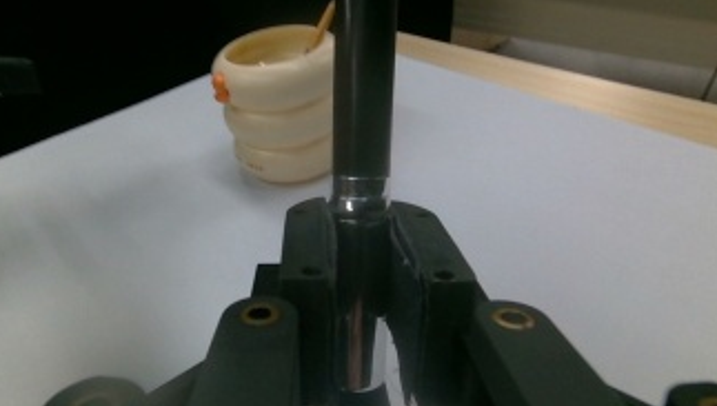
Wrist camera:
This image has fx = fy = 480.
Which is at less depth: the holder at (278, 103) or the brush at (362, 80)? The brush
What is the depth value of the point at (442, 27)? 149.9 cm
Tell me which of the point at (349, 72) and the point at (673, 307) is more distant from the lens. The point at (673, 307)
